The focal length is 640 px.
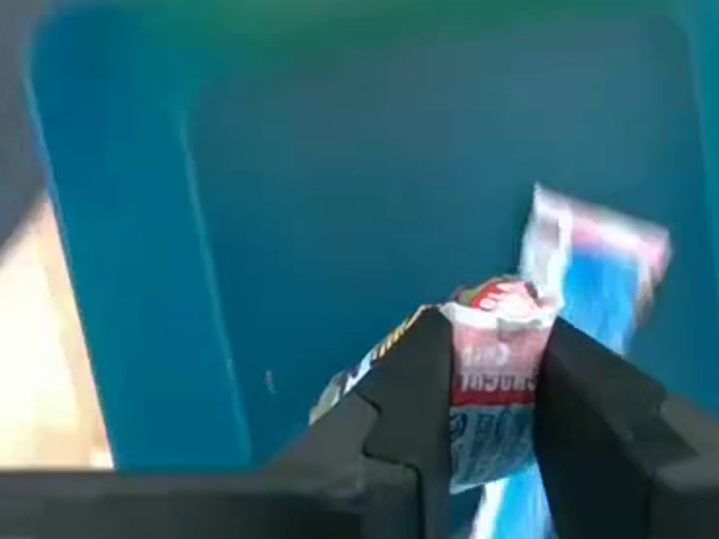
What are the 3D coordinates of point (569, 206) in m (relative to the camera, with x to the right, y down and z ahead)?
(0.069, -0.021, 0.201)

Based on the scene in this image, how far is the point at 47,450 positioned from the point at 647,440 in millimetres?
224

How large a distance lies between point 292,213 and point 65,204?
0.07 metres

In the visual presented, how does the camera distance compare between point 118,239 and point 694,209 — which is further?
point 694,209

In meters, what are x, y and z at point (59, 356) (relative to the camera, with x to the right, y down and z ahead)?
(-0.102, 0.029, 0.227)

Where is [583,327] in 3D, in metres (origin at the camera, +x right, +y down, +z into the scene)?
(0.067, 0.017, 0.183)

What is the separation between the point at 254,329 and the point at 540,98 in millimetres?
121

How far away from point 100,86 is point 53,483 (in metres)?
0.15

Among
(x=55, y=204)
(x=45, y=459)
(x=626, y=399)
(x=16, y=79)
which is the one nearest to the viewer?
(x=626, y=399)

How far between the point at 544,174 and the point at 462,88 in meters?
0.04

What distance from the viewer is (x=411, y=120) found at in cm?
20.2

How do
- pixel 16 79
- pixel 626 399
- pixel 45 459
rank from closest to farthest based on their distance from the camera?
pixel 626 399
pixel 16 79
pixel 45 459

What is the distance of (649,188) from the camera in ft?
0.65

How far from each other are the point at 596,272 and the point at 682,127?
0.06m

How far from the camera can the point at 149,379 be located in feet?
0.57

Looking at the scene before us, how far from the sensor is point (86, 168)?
0.16m

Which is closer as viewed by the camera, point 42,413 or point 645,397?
point 645,397

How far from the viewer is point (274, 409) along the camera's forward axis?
0.22 metres

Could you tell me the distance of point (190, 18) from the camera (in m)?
0.16

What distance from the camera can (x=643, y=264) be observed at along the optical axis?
0.604ft

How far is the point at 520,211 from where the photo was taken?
20.3 cm

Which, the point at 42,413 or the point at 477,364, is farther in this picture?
the point at 42,413

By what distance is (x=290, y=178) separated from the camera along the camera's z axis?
0.21m
